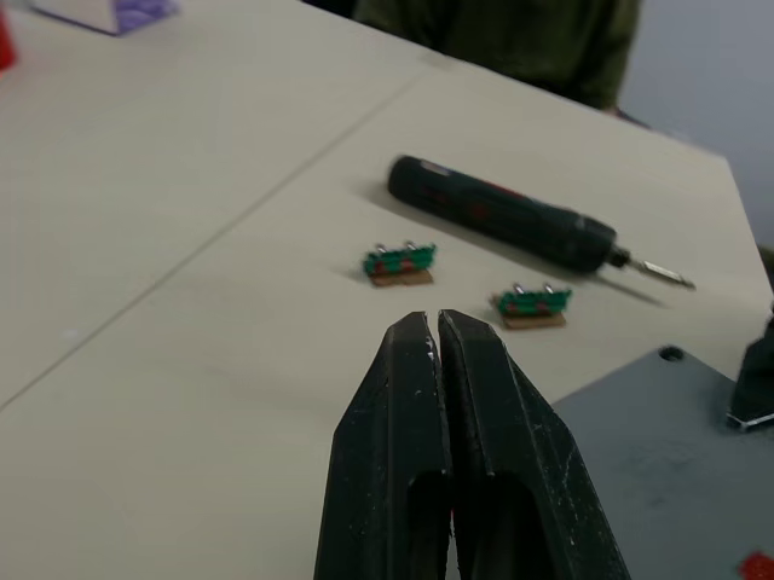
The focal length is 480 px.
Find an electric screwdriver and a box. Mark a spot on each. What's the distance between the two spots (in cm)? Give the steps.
Electric screwdriver: pixel (558, 235), depth ≈ 32.8 cm
Box: pixel (114, 17), depth ≈ 45.4 cm
Offset in the image plane ≈ 44.5 cm
Depth offset = 45.4 - 32.8 = 12.6 cm
Distance = sqrt(offset in the image plane^2 + depth offset^2) = sqrt(44.5^2 + 12.6^2) = 46.2 cm
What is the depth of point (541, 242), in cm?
33.3
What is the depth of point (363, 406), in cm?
6.8
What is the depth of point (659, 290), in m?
0.353
